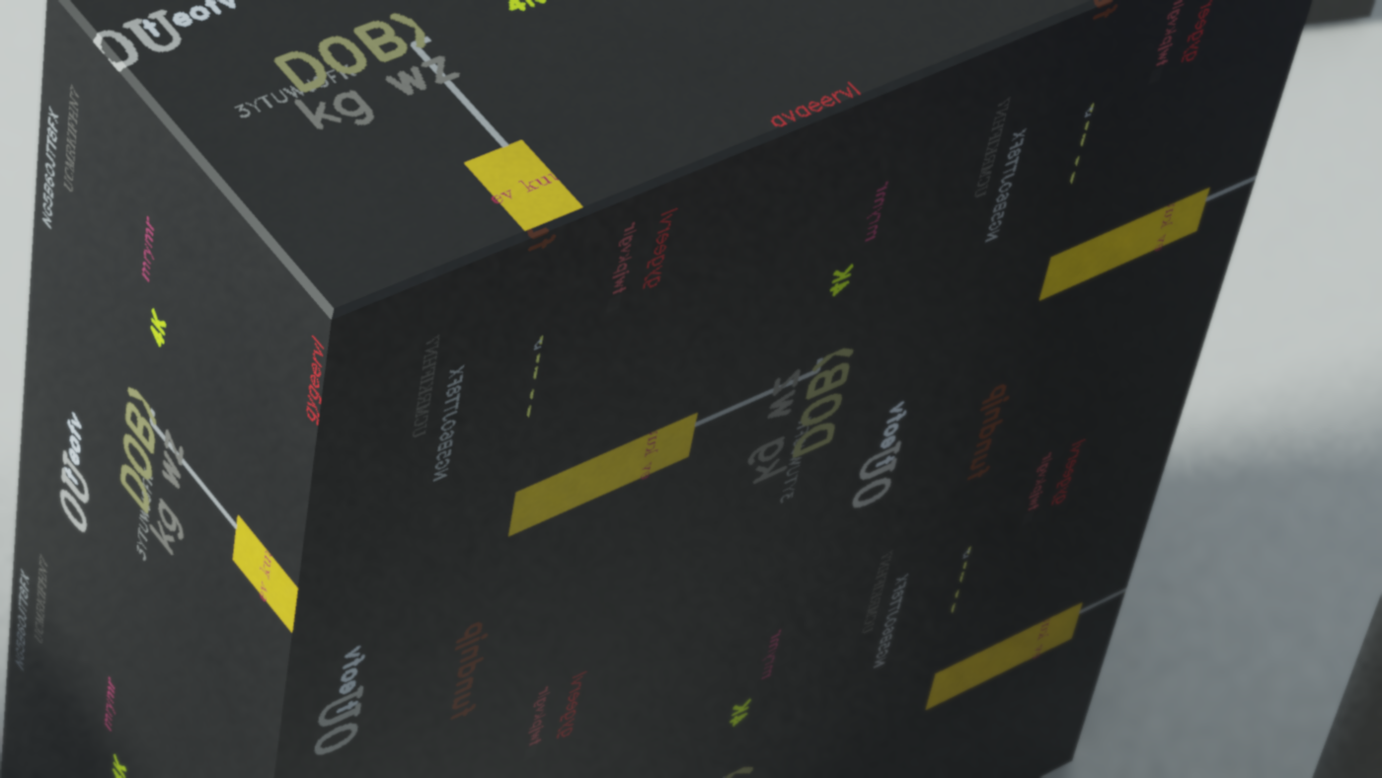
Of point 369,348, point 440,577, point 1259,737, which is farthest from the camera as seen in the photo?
point 1259,737

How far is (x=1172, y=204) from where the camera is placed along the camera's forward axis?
671 millimetres

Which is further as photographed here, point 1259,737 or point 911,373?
point 1259,737

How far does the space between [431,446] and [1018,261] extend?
100mm

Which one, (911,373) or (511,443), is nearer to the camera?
(511,443)

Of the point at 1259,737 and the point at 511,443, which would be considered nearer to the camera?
the point at 511,443

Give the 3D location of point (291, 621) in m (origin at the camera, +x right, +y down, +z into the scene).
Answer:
(-0.050, 0.029, 0.606)

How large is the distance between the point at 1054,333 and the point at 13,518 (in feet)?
0.639

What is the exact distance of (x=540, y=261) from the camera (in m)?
0.584

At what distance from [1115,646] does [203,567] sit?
0.721 ft

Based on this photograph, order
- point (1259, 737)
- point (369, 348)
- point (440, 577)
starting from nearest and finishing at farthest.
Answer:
1. point (369, 348)
2. point (440, 577)
3. point (1259, 737)

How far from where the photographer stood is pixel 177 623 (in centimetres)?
63.6

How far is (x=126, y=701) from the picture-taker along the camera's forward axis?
0.660m

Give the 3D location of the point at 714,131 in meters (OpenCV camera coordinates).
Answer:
(0.003, -0.032, 0.596)

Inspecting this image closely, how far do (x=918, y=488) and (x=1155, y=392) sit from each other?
0.046m

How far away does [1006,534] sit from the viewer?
27.89 inches

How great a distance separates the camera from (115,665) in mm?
659

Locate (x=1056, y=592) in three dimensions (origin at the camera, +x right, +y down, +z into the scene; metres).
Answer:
(0.056, 0.031, 0.732)

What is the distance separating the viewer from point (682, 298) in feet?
2.001

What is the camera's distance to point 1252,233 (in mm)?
869

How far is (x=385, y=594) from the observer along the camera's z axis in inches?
24.19

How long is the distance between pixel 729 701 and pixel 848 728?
0.035 m

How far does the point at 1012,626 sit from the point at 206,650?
5.90 inches
